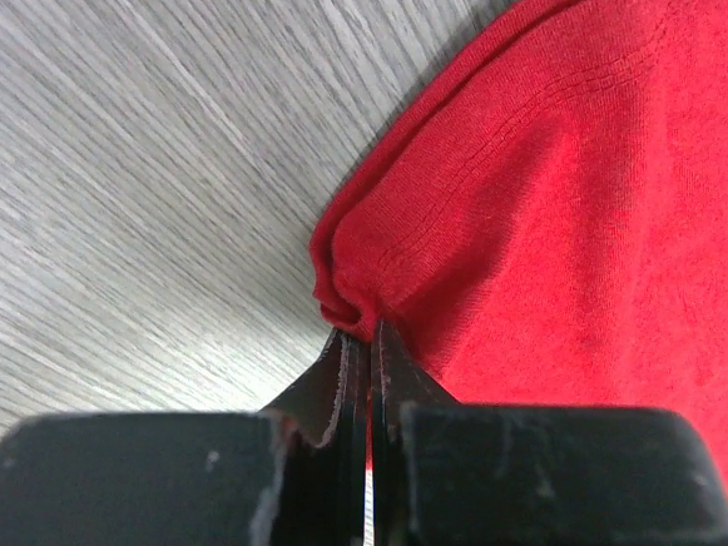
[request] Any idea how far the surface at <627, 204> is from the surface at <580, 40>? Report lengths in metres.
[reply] 0.056 meters
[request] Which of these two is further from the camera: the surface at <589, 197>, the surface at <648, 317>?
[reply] the surface at <648, 317>
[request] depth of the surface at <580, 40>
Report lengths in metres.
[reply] 0.123 meters
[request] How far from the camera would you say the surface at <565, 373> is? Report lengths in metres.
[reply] 0.196 meters
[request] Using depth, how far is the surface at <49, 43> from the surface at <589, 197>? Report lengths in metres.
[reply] 0.144 meters
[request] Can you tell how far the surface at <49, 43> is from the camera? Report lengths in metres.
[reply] 0.096 meters
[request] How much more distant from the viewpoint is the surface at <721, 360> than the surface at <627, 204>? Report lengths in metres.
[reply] 0.082 meters
